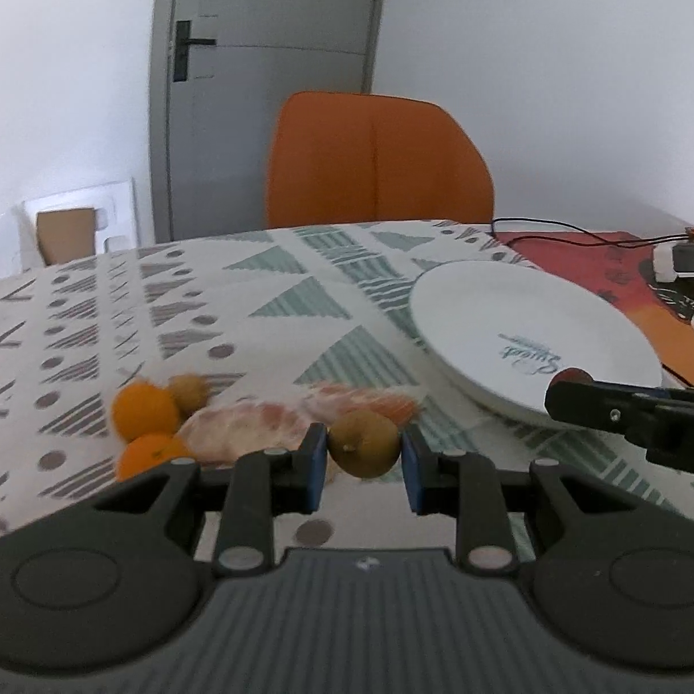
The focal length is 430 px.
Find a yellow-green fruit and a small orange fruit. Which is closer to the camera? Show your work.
Yellow-green fruit: at (362, 442), depth ≈ 13.3 cm
Small orange fruit: at (143, 406), depth ≈ 19.4 cm
Compare the depths: 13.3 < 19.4
Answer: yellow-green fruit
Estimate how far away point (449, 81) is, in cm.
117.9
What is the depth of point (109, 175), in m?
1.27
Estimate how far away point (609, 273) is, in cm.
53.6
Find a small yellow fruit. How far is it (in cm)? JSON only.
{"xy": [188, 391], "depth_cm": 22.5}
